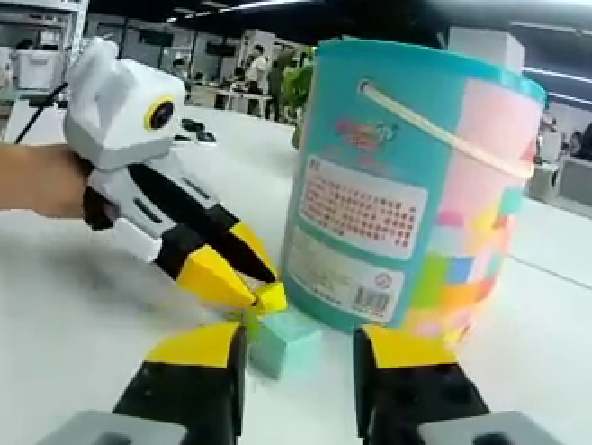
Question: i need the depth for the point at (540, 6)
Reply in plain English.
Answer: Its depth is about 332.8 centimetres.

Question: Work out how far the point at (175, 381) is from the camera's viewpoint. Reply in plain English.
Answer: Its depth is about 8.2 centimetres.

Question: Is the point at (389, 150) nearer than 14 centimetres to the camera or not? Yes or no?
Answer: no

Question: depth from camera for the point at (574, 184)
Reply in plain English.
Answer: 207.1 centimetres, roughly.

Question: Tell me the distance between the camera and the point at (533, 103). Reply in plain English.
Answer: I'd estimate 21.6 centimetres.

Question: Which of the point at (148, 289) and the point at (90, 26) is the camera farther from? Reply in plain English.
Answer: The point at (90, 26).

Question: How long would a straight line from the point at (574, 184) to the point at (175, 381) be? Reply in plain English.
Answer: Approximately 278.8 centimetres.

